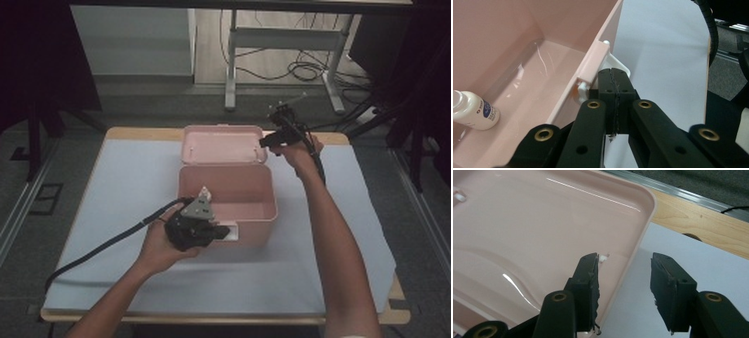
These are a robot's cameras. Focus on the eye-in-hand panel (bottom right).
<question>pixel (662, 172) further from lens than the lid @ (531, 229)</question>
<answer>yes</answer>
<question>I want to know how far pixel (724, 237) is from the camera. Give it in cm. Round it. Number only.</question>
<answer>27</answer>
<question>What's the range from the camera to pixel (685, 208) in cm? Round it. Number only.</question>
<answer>30</answer>
